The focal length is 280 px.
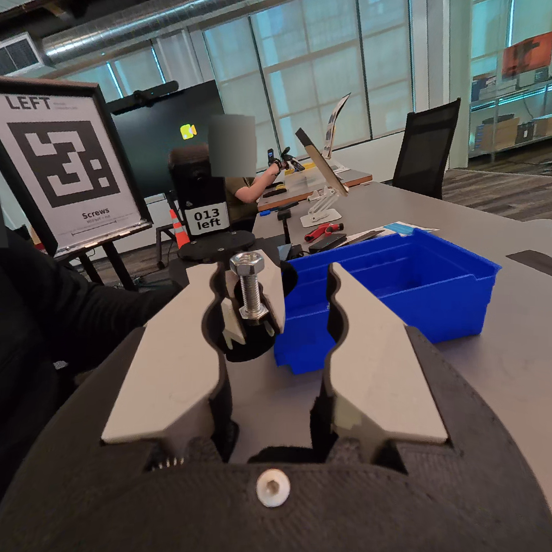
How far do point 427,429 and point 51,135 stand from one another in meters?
0.768

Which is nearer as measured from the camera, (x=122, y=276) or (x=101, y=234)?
(x=101, y=234)

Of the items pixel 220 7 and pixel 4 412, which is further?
pixel 220 7

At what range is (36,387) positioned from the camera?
280 millimetres

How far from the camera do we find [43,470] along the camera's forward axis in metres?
0.053

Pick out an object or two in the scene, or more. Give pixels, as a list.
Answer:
- tall glass windows (305,74)

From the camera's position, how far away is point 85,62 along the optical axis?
4.285 m

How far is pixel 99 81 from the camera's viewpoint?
4.498m

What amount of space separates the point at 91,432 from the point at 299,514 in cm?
4.7

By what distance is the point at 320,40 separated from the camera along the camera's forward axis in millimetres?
4409

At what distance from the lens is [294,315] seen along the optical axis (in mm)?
555

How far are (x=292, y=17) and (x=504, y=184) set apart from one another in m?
3.691

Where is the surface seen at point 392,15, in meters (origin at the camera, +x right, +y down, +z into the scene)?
(1.693, -3.729, 4.323)

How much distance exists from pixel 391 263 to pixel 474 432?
516 millimetres

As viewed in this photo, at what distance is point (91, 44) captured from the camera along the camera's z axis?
12.254ft

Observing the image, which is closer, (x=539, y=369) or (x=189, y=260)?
(x=189, y=260)

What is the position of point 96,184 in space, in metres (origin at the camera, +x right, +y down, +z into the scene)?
(-0.399, -0.200, 0.647)

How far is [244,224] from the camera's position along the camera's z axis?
7.103 ft
